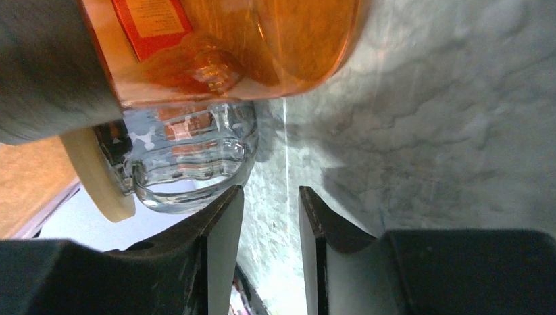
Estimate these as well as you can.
How far back is the spot at pixel (107, 146) relative to the spot at pixel (467, 95), as seen by the camera? Round it.
8 cm
The spot at pixel (261, 111) is how far from the spot at pixel (213, 271)? Round it.
12 cm
Not the pixel distance, the real one: how far is the spot at pixel (319, 188) from the spot at pixel (388, 37)? Round it.
9 cm
Find out if the spot at pixel (213, 271) is farther than 20 cm from the camera
No
How far apart are the spot at pixel (467, 95) and the spot at pixel (5, 64) in real space, point to point? Round it.
11 cm
